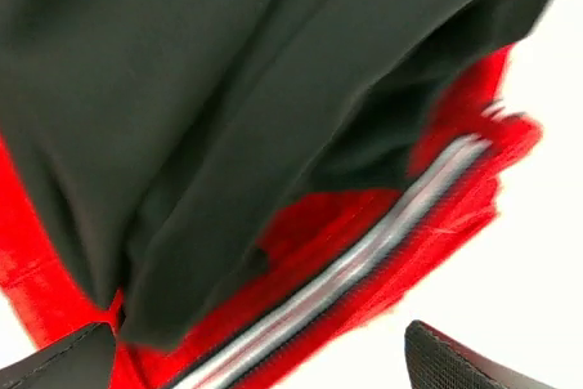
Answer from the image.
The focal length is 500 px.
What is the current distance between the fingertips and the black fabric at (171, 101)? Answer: Around 7.1 centimeters, I'd say.
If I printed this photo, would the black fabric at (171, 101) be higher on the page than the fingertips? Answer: Yes.
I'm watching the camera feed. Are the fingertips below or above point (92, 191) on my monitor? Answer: In the picture, the fingertips are below point (92, 191).
